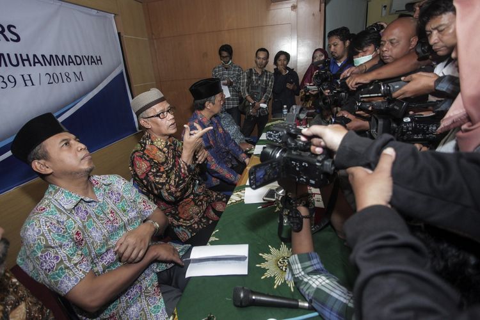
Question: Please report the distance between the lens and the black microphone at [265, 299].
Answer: 82.0 cm

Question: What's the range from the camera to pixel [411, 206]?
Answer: 59.9 cm

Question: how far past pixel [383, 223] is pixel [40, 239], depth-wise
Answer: 37.8 cm

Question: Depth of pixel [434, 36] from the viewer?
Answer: 119.3 cm

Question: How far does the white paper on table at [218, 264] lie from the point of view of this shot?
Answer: 97.2 cm

